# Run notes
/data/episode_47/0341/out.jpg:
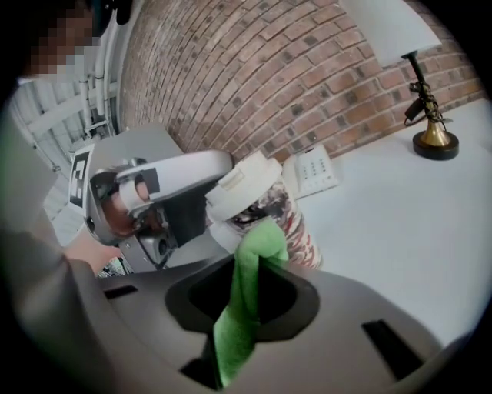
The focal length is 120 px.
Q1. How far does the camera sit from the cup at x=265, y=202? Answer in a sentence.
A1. Relative to the camera, the cup at x=265, y=202 sits at a depth of 0.092 m.

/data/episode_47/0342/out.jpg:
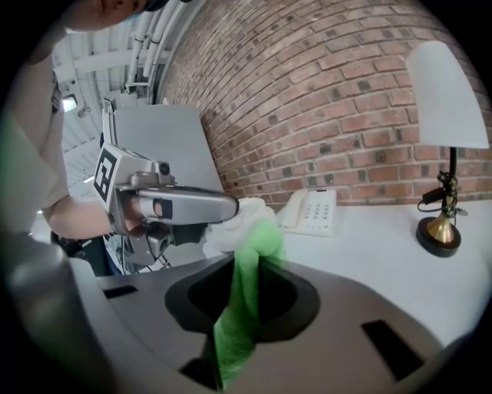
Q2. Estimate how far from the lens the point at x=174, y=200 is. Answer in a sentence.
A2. The camera is separated from the point at x=174, y=200 by 0.098 m.

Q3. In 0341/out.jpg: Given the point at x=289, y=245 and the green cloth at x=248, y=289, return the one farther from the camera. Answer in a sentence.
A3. Of the point at x=289, y=245 and the green cloth at x=248, y=289, the one farther from the camera is the point at x=289, y=245.

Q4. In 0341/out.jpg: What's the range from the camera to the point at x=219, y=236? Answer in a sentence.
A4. Along the camera's viewing axis, the point at x=219, y=236 is 0.121 m out.

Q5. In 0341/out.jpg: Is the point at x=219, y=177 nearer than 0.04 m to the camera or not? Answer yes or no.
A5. No.

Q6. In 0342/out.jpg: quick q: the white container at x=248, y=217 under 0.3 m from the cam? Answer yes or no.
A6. Yes.

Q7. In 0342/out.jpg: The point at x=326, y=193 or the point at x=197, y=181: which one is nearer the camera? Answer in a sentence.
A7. Of the point at x=326, y=193 and the point at x=197, y=181, the one in front from the camera's view is the point at x=326, y=193.

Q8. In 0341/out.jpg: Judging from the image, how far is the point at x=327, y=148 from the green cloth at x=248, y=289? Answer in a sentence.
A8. The 3D distance between the point at x=327, y=148 and the green cloth at x=248, y=289 comes to 0.496 m.

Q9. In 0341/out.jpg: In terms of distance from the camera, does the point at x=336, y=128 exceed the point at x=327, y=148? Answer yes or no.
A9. No.

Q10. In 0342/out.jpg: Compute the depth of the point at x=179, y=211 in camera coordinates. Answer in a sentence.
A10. From the lens, the point at x=179, y=211 is about 0.101 m away.

